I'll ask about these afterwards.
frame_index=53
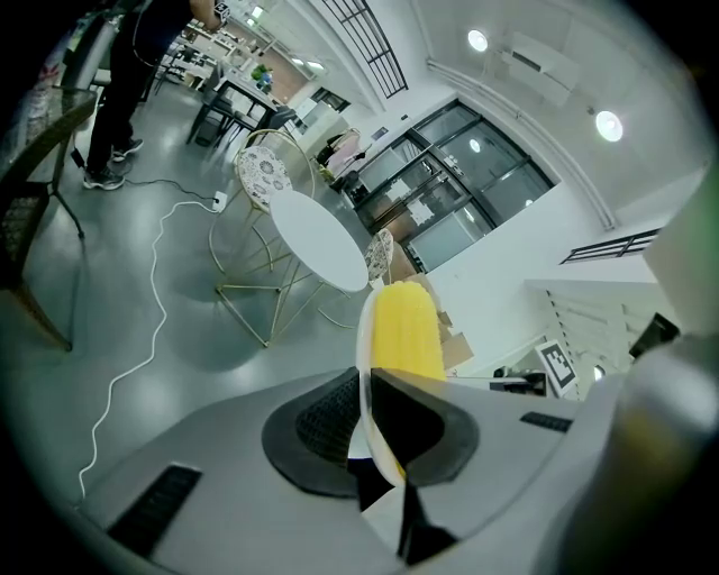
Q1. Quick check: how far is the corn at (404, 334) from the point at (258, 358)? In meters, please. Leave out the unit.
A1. 0.92

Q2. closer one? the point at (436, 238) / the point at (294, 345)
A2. point at (294, 345)

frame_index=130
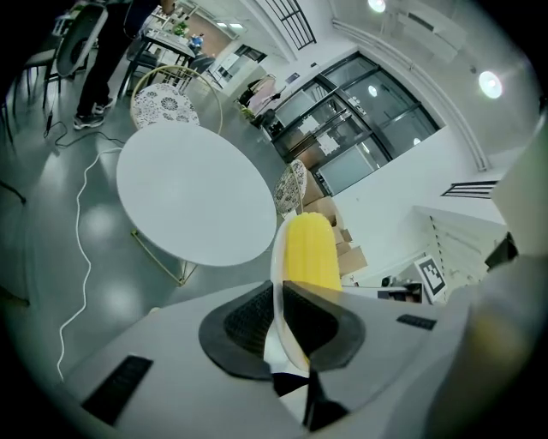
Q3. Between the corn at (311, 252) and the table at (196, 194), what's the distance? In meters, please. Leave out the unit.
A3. 0.28

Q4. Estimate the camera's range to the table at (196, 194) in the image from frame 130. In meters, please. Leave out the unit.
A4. 0.27

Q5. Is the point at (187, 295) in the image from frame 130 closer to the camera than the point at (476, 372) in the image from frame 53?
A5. Yes.

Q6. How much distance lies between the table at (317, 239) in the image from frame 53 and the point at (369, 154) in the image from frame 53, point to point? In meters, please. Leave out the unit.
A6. 4.78

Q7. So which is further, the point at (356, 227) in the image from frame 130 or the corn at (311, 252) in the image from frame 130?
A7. point at (356, 227) in the image from frame 130

